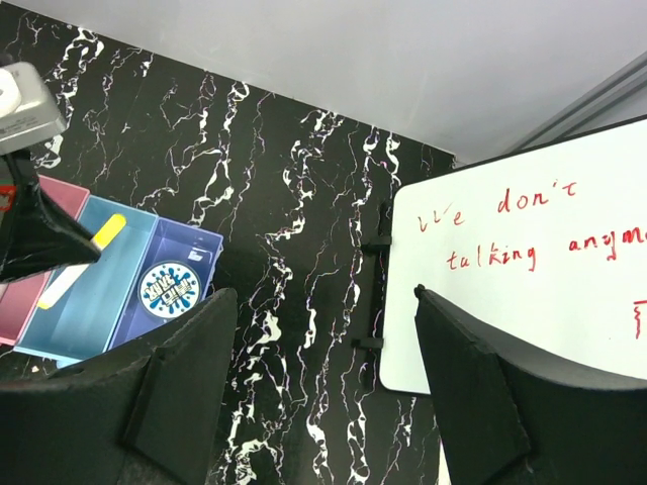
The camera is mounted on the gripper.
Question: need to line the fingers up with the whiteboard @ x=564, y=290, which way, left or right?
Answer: Right!

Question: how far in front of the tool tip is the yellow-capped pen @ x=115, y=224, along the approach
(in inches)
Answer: 6.6 inches from the fingertips.

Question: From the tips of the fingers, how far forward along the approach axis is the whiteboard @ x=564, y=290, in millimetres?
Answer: The whiteboard @ x=564, y=290 is 140 millimetres ahead.

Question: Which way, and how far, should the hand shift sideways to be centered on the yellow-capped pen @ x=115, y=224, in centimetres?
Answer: 19.2 centimetres to the left to line up with the yellow-capped pen @ x=115, y=224.

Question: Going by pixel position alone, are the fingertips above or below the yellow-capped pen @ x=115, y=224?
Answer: In the shot, the fingertips are below the yellow-capped pen @ x=115, y=224.

